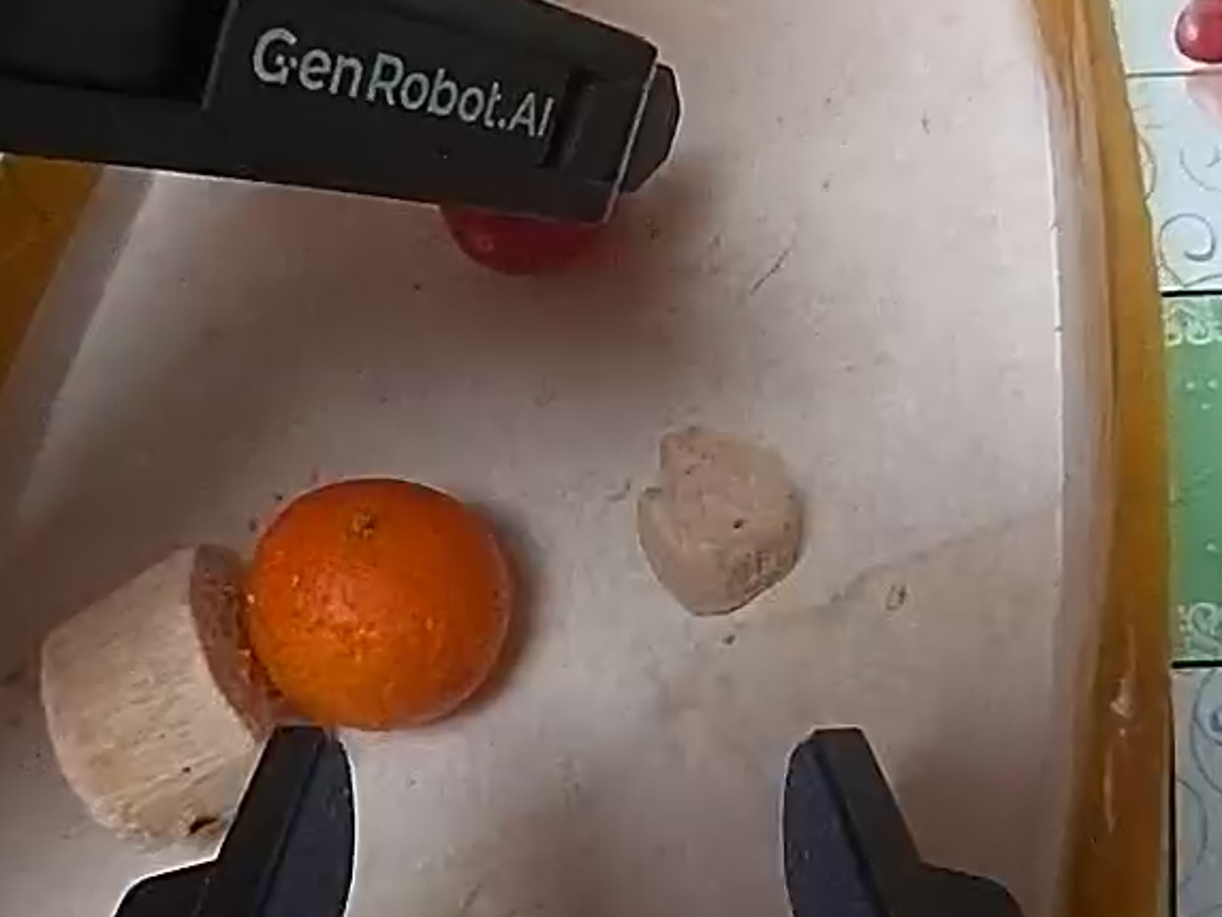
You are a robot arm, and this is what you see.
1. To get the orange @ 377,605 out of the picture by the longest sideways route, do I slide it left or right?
Right
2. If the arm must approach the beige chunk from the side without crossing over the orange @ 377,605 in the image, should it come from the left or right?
Right
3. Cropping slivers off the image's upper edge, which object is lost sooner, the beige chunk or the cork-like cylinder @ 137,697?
The beige chunk
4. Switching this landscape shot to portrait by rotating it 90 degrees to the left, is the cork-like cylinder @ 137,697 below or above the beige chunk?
Below
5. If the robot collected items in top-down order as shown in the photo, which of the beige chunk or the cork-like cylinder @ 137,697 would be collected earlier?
The beige chunk
